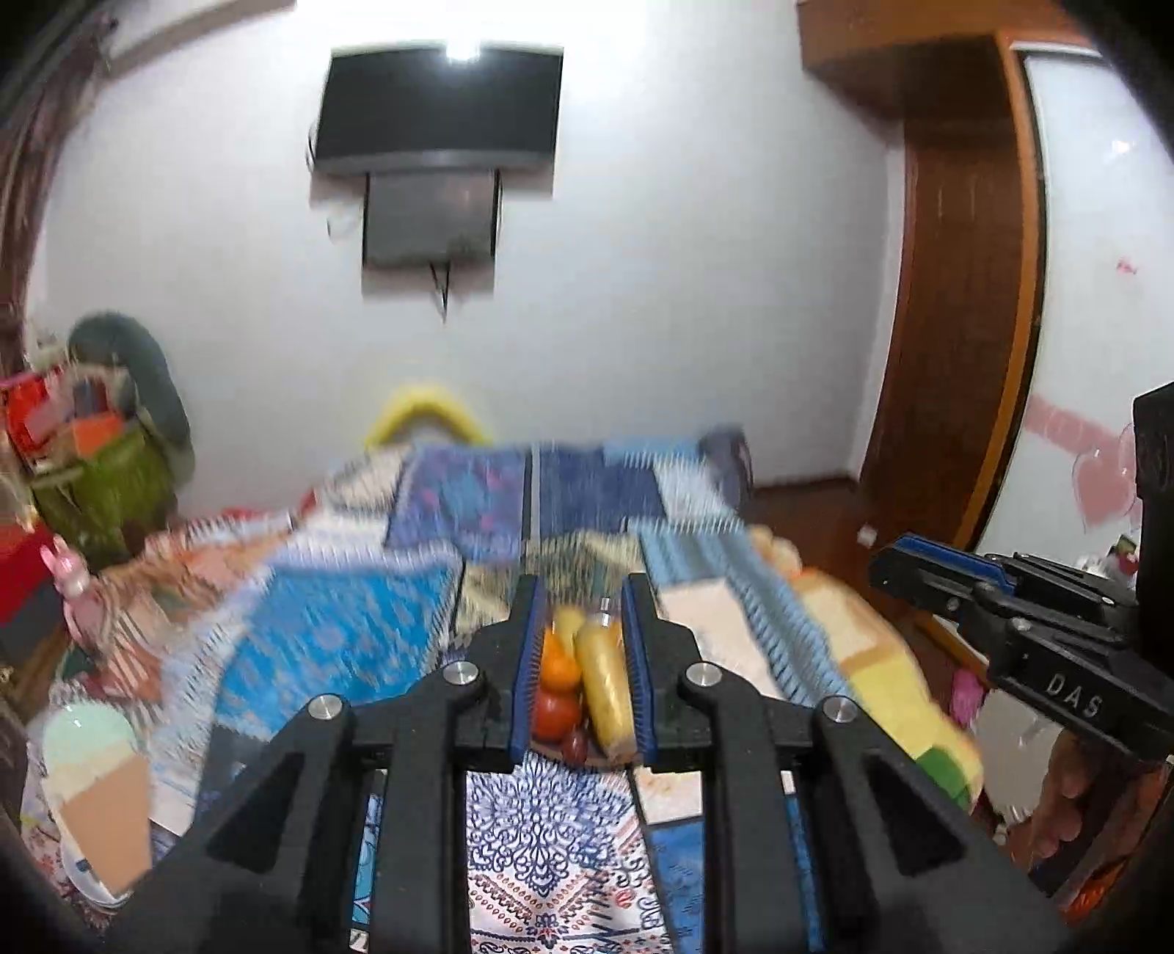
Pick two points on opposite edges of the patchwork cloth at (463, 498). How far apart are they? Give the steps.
Real span ≈ 19.3 cm
Opposite edges: (399, 488), (526, 509)
Apparent span = √((526 - 399)² + (509 - 488)²) = 129 px
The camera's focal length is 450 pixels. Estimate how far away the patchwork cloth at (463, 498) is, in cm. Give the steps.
Distance = focal length · real span / apparent span = 450 · 19.3 / 129 = 67.3 cm
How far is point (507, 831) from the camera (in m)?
0.25
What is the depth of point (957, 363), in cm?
145.6
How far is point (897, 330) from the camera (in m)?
1.75
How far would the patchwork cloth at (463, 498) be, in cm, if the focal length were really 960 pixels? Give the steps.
Distance = focal length · real span / apparent span = 960 · 19.3 / 129 = 143.6 cm
